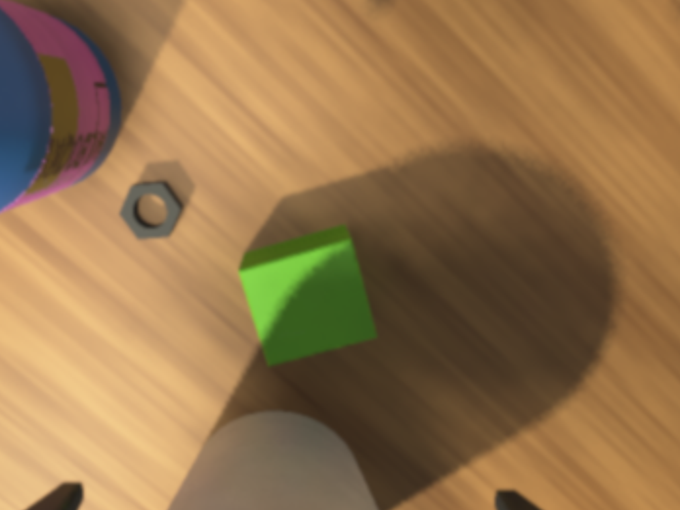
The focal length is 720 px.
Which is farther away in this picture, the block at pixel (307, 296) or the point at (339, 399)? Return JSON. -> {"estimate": "point at (339, 399)"}
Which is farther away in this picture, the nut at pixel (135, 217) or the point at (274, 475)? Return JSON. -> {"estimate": "nut at pixel (135, 217)"}
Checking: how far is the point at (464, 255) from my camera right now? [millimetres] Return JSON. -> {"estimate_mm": 229}
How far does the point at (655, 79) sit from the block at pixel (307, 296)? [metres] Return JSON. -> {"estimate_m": 0.118}
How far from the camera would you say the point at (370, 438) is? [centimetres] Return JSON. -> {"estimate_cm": 23.9}
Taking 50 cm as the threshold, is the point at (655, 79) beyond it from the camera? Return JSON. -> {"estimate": false}
